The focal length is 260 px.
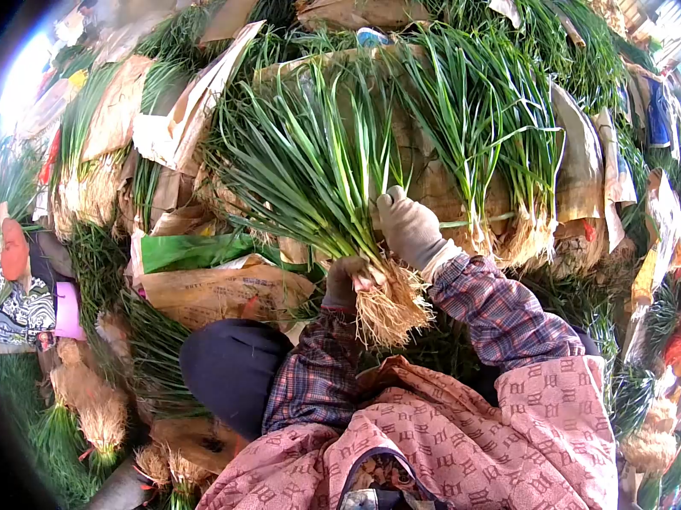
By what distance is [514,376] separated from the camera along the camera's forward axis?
226 millimetres

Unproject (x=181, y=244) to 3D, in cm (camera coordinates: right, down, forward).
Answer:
(-36.7, -2.4, 52.1)

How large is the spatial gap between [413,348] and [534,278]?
386 mm

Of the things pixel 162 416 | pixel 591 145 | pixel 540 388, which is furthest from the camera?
pixel 162 416

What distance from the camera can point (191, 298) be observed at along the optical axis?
0.641 m

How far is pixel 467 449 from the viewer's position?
16.8cm

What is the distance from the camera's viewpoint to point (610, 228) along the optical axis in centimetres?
37.9

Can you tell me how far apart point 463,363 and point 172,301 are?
2.607ft

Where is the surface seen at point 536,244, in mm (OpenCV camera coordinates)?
(411, -24, 438)

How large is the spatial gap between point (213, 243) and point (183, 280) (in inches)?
5.32

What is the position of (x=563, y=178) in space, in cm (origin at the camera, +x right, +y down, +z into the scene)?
(52.1, -18.6, 43.3)

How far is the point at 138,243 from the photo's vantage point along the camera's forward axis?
469mm

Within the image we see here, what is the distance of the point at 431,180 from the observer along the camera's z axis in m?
0.464

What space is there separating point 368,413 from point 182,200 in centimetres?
61.5

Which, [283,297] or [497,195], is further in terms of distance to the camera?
[283,297]

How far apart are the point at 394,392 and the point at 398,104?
21.39 inches

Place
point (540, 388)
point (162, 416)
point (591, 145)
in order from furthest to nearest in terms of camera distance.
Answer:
1. point (162, 416)
2. point (591, 145)
3. point (540, 388)

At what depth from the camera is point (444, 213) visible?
48.0cm

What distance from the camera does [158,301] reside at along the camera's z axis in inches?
22.45

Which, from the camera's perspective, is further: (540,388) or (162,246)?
(162,246)

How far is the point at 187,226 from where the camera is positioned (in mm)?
600

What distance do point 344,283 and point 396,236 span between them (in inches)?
4.10

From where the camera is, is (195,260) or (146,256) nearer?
(146,256)
